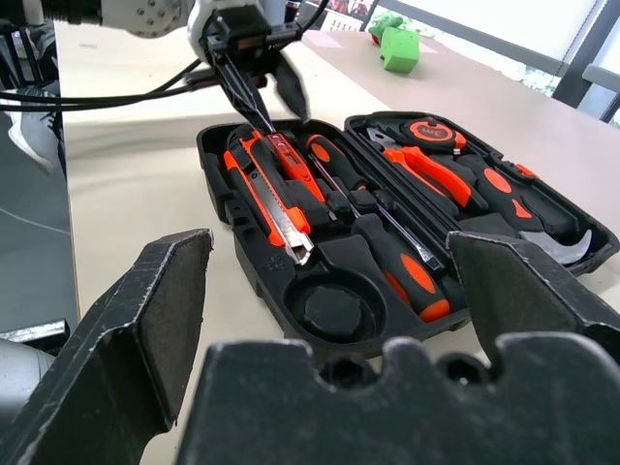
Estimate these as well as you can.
[request] Give me the range from the camera to the spot at (297, 172). Reply in plain English.
[reply] The spot at (297, 172) is at a depth of 31.1 cm.
[request] Give me the range from the camera to the spot at (474, 290). Reply in plain English.
[reply] The spot at (474, 290) is at a depth of 8.9 cm.
[request] Give me the range from the camera to the spot at (355, 86). Reply in plain English.
[reply] The spot at (355, 86) is at a depth of 56.9 cm.
[request] Give me the range from the camera to the spot at (346, 185). Reply in plain English.
[reply] The spot at (346, 185) is at a depth of 31.7 cm.
[request] Give me the range from the camera to the spot at (490, 249). Reply in plain English.
[reply] The spot at (490, 249) is at a depth of 8.1 cm.
[request] Give me the range from the camera to the spot at (187, 435). Reply in plain English.
[reply] The spot at (187, 435) is at a depth of 4.1 cm.
[request] Depth of the spot at (389, 297) from the viewer? Reply in plain English.
[reply] From the lens, the spot at (389, 297) is about 22.0 cm away.
